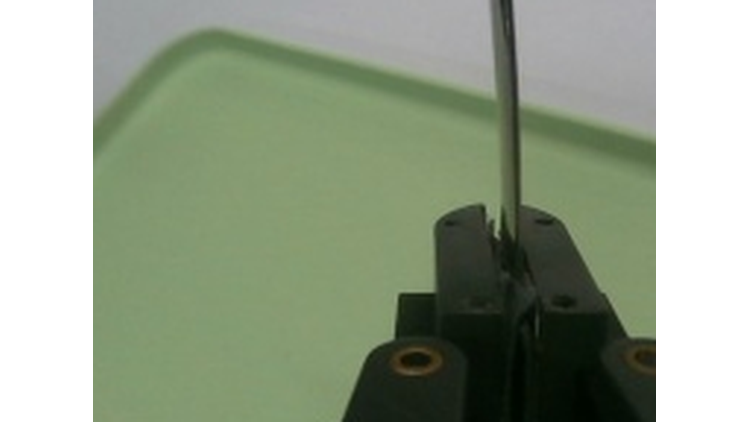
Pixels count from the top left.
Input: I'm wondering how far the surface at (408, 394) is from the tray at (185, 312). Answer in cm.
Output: The vector from the tray at (185, 312) to the surface at (408, 394) has a length of 20.4 centimeters.
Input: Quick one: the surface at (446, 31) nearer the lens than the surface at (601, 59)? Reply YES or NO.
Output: NO
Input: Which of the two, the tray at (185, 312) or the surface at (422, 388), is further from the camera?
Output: Of the tray at (185, 312) and the surface at (422, 388), the camera is farther from the tray at (185, 312).
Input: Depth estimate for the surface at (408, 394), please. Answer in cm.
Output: The depth at the surface at (408, 394) is 6.7 centimeters.
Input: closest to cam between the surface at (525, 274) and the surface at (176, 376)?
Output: Between the surface at (525, 274) and the surface at (176, 376), the one more in the foreground is the surface at (525, 274).
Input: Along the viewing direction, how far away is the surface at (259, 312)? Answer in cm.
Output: The z-distance from the camera to the surface at (259, 312) is 23.9 centimeters.
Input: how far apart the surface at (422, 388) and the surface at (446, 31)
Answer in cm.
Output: The surface at (422, 388) and the surface at (446, 31) are 23.8 centimeters apart.
